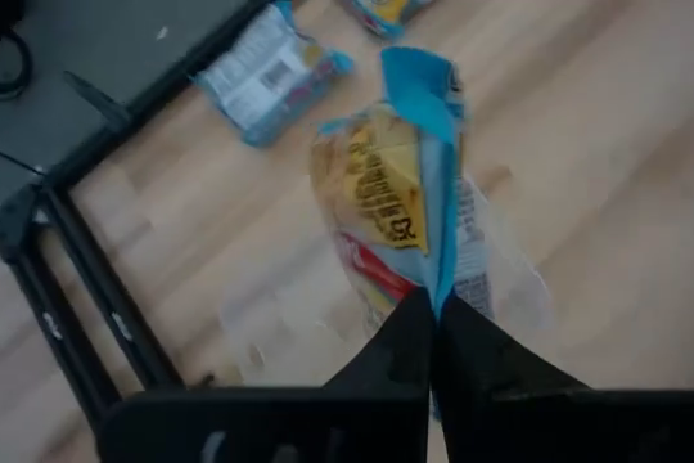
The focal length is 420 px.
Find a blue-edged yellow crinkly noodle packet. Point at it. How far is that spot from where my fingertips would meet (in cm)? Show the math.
Where the fingertips would meet: at (433, 308), depth ≈ 11.0 cm
Blue-edged yellow crinkly noodle packet: at (270, 77), depth ≈ 37.6 cm
Forward = object depth − fingertip depth = 37.6 − 11.0 = 26.6 cm
Right of the fingertips ≈ -12.3 cm
Down from the fingertips ≈ -16.2 cm
Distance = √(forward² + right² + down²) = √(26.6² + (-12.3)² + (-16.2)²) = 33.5 cm
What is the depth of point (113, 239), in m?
0.390
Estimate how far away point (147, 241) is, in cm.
38.6
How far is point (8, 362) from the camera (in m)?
0.354
